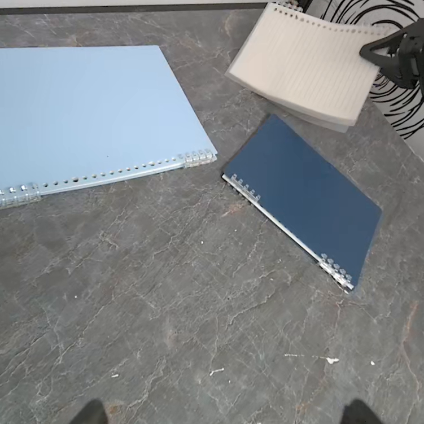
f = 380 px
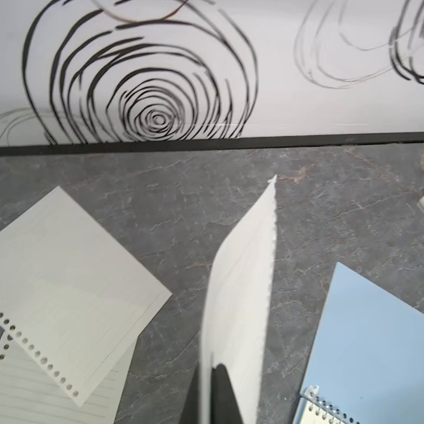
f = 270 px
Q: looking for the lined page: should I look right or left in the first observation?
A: Right.
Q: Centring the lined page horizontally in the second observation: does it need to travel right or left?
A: Right.
